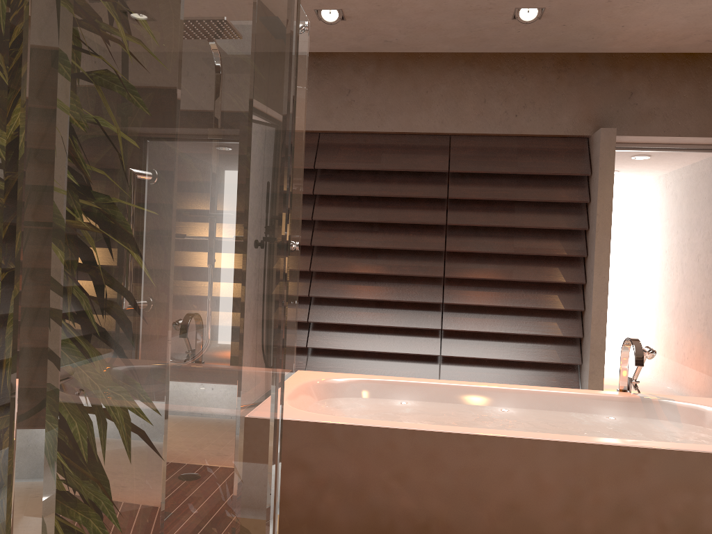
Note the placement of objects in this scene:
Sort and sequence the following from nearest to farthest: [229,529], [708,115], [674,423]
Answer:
[229,529] < [674,423] < [708,115]

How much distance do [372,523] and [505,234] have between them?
2.80m

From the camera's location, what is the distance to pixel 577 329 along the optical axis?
4337mm

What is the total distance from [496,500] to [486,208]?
8.98 ft

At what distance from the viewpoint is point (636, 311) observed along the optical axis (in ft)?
15.1

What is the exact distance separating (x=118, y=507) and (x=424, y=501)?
1941 mm

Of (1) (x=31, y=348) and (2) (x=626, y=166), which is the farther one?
(2) (x=626, y=166)

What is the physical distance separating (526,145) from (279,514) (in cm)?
327

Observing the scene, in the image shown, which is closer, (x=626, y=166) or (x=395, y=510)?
(x=395, y=510)

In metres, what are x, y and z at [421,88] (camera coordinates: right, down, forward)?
(0.48, -1.30, 4.51)

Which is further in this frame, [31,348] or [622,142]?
[622,142]

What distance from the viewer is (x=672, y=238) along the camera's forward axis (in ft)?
15.0

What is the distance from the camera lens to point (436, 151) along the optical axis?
14.8 ft

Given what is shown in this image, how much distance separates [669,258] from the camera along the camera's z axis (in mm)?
4576

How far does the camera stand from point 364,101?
15.0ft

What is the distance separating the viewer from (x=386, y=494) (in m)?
2.07

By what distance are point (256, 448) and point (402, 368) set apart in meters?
4.09

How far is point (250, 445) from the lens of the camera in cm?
47

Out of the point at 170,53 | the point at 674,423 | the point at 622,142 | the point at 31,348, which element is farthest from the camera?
the point at 622,142

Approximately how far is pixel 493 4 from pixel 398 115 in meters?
1.25

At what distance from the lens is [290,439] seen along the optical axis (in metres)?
2.11

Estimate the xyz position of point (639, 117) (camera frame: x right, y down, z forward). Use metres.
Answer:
(1.98, -1.04, 4.32)

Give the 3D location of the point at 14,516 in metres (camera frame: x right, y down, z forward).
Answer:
(-0.12, 0.09, 0.22)
